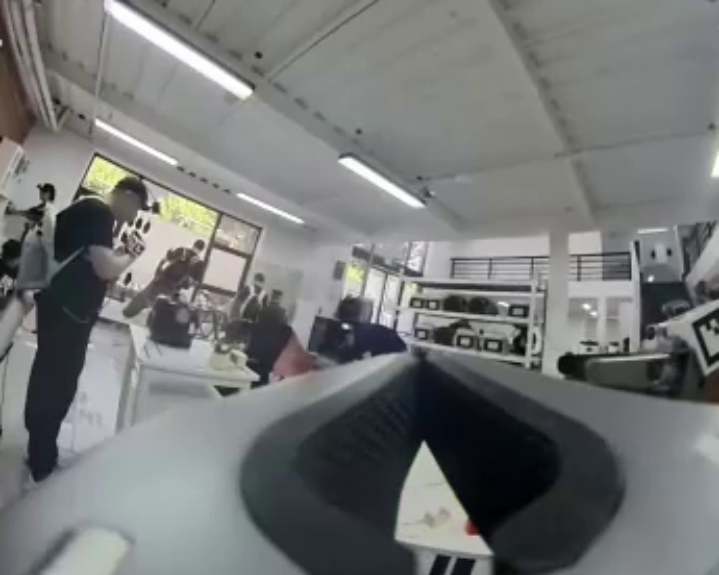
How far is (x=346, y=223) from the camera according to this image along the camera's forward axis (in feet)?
16.77

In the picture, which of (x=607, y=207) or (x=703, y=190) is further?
(x=607, y=207)

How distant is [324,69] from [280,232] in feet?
11.88

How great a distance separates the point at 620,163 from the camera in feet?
7.16

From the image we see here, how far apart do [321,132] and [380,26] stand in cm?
134.7

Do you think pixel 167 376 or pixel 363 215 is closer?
pixel 167 376

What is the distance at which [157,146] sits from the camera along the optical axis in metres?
3.83

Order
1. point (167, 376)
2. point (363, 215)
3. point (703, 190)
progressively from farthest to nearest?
point (363, 215), point (703, 190), point (167, 376)

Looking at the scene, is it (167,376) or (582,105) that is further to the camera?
(582,105)

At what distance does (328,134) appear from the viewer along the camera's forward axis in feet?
9.24

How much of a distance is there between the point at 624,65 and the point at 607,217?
2.36 meters

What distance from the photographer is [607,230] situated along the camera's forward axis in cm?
309.0

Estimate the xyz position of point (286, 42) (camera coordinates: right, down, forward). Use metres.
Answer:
(-0.605, -1.725, 1.833)

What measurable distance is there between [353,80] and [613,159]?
2506 millimetres

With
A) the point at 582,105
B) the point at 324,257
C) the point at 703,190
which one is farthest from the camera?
the point at 324,257

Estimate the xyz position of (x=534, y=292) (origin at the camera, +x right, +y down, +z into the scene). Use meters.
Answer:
(1.904, 0.131, 3.179)

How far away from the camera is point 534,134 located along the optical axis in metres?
2.18

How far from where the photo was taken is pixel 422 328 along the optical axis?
14.361 feet

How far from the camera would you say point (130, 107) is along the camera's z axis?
3.08 meters

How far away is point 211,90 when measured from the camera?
261.8 cm

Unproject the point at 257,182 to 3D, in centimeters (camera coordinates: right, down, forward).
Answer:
(-154.8, -148.9, 443.2)

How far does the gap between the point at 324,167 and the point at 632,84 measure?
3.41m

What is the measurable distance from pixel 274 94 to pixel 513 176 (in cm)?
255.4
